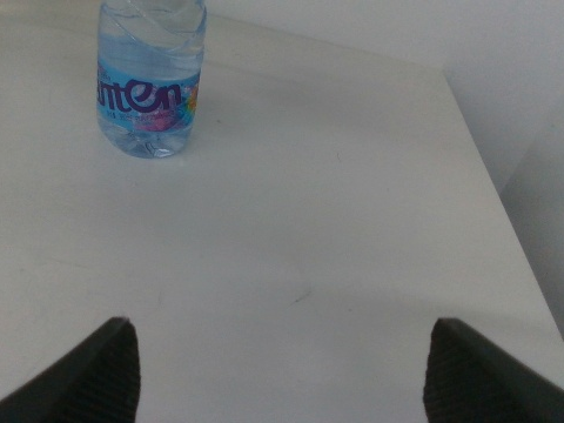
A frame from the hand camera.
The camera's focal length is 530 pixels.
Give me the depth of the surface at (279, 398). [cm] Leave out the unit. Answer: 25.5
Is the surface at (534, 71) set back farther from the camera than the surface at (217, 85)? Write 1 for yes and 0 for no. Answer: 1
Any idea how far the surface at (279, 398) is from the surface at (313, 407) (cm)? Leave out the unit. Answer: 1.7
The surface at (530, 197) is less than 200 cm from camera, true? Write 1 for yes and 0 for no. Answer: 1
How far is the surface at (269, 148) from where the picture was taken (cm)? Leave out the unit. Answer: 41.2
